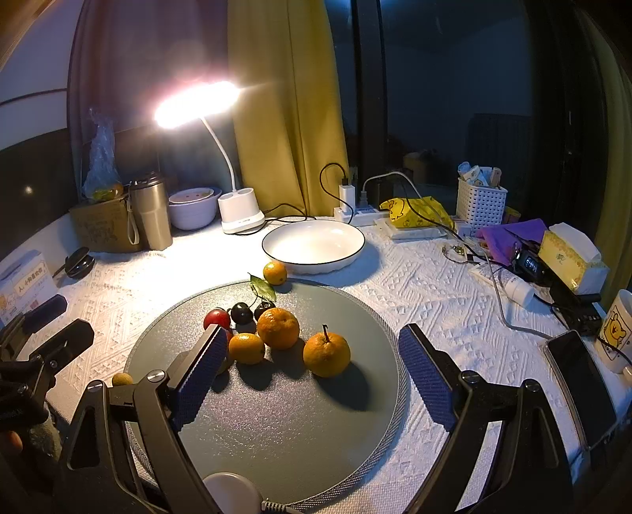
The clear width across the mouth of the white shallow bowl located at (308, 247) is 17.1 centimetres.
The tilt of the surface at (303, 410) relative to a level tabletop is 1°.
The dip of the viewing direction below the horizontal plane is 29°.
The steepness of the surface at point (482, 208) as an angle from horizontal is 90°.
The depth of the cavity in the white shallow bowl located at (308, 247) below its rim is 2.5 centimetres.
